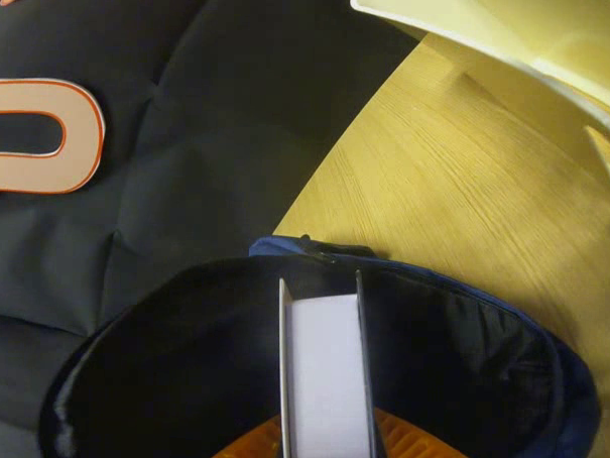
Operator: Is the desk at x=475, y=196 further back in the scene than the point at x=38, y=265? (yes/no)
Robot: no
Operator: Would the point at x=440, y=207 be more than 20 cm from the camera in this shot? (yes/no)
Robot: yes
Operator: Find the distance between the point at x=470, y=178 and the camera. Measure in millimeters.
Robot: 275 mm from the camera.
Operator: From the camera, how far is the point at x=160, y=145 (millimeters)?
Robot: The point at x=160, y=145 sits about 479 mm away.
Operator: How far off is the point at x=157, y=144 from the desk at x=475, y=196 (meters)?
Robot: Roughly 0.461 m in a straight line.
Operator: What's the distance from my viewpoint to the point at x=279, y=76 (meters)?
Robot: Maybe 0.441 m.
